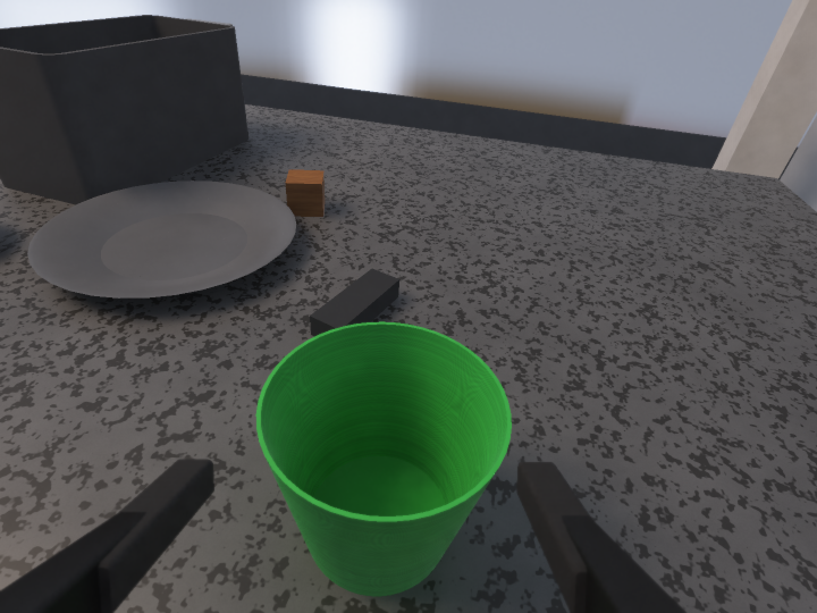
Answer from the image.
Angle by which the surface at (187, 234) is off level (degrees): 0
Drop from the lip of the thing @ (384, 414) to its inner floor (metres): 0.082
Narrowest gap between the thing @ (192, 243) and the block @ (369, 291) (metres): 0.067
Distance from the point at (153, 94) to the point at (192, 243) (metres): 0.188
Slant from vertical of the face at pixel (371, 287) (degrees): 90
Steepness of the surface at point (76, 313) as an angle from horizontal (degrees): 0
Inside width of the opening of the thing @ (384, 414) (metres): 0.092
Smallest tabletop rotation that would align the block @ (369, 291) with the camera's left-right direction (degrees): 59
